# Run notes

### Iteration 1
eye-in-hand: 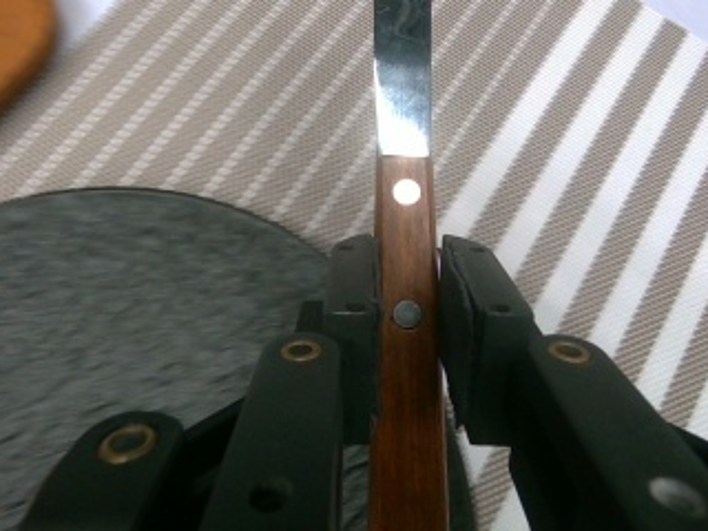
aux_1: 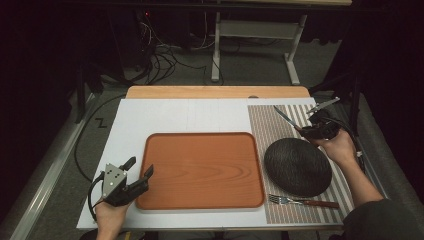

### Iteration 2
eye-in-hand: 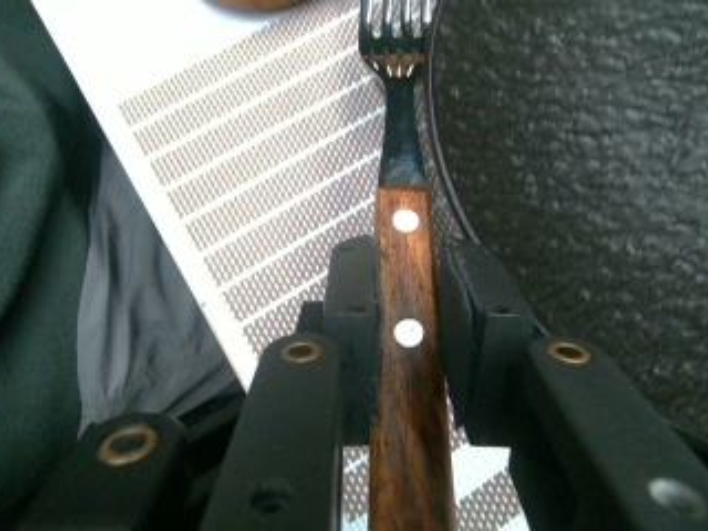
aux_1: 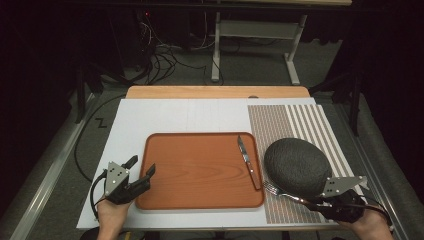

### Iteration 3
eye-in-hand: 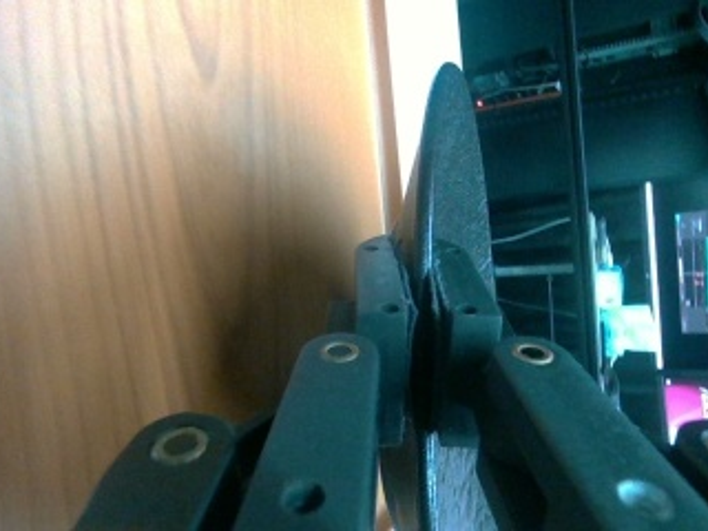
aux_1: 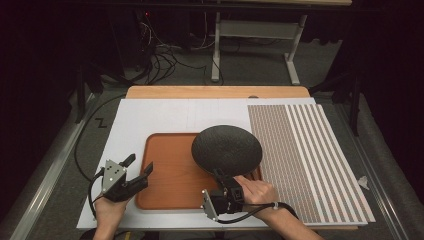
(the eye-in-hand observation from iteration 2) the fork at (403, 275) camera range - 99 millimetres
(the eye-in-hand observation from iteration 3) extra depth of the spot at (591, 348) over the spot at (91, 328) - 1040 millimetres
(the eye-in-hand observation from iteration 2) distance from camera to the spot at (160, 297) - 256 millimetres
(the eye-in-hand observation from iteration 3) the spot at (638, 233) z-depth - 1577 millimetres
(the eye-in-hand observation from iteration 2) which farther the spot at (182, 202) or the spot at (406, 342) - The spot at (182, 202)
